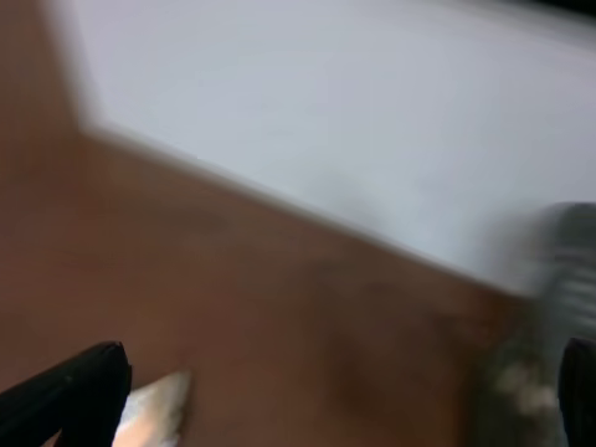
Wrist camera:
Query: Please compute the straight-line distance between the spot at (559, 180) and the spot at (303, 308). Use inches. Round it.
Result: ~15 in.
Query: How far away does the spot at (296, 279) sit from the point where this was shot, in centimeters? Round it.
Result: ~61 cm.
